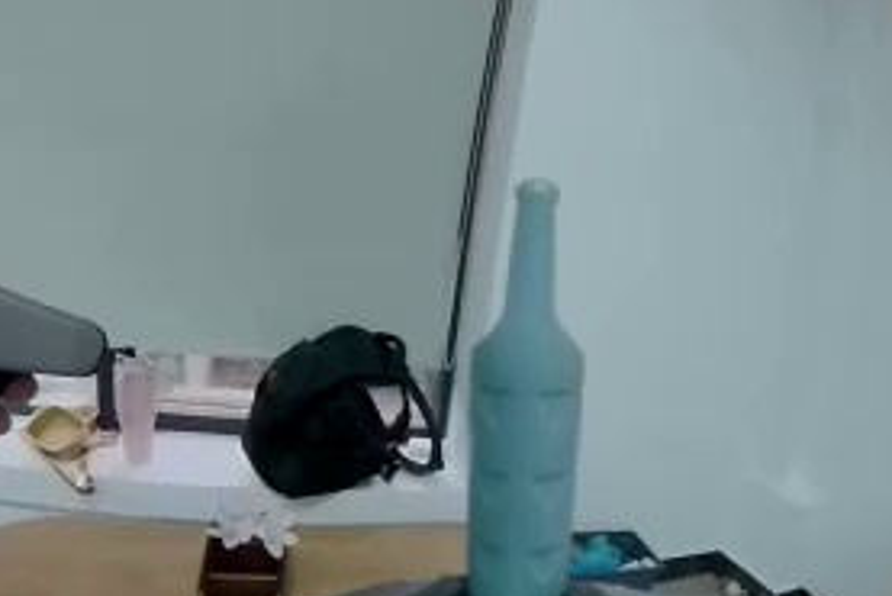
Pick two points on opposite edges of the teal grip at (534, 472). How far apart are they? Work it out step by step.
True size ≈ 2.2 cm
Edges: (472, 471), (575, 473)
Size in pixels = √((575 − 472)² + (473 − 471)²) = 103 px
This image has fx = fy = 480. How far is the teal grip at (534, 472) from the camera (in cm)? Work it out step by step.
Depth = focal length × true size / size in pixels = 480 × 2.2 / 103 = 10.3 cm
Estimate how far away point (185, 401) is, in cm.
123.1
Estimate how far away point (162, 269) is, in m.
1.015
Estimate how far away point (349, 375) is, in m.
0.970
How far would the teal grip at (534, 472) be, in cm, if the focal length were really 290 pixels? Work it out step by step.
Depth = focal length × true size / size in pixels = 290 × 2.2 / 103 = 6.2 cm
